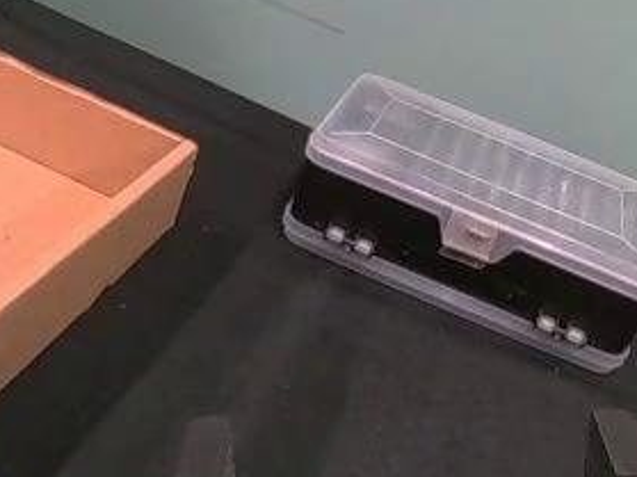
### So how far away from us is the surface at [407, 357] in this picture?
The surface at [407, 357] sits about 35.2cm away.

### So how far away from us is the surface at [195, 382] in this picture?
The surface at [195, 382] sits about 30.8cm away.

### So how far away from us is the surface at [281, 432] in this picture?
The surface at [281, 432] sits about 30.2cm away.

### So how far away from us is the surface at [469, 309] in this picture?
The surface at [469, 309] sits about 38.3cm away.

### So how far away from us is the surface at [21, 354] in this picture?
The surface at [21, 354] sits about 28.1cm away.

